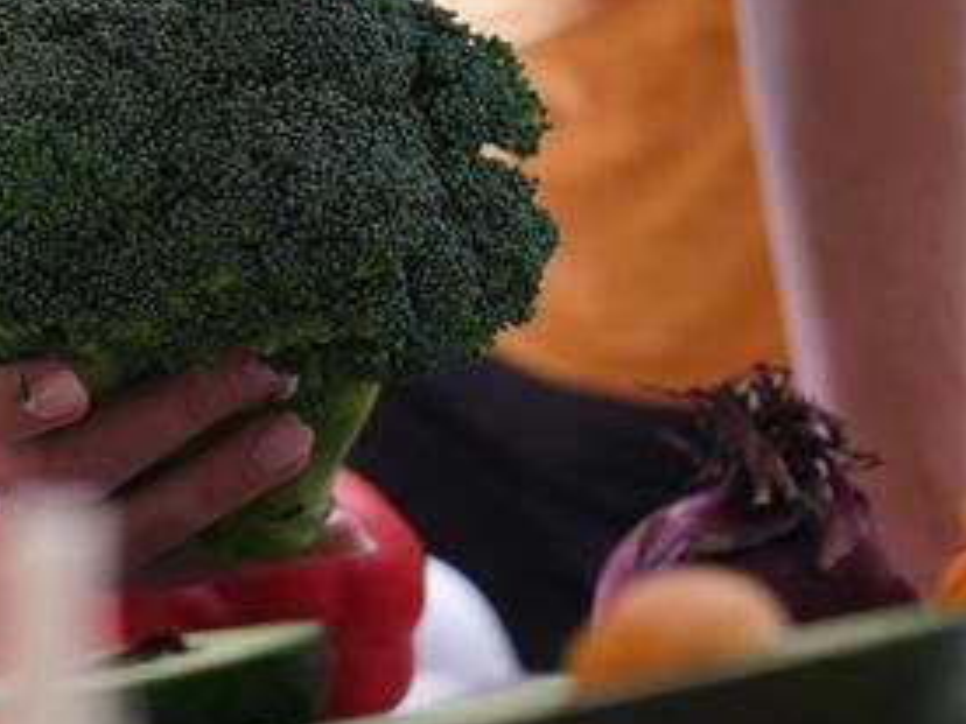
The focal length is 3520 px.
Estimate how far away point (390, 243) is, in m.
0.700
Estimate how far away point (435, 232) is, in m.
0.717
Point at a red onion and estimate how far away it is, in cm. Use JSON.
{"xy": [768, 505], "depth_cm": 74.3}
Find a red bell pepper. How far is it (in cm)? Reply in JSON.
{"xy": [295, 589], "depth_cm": 78.1}
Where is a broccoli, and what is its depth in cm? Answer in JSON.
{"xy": [187, 180], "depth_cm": 70.4}
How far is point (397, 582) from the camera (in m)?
0.796
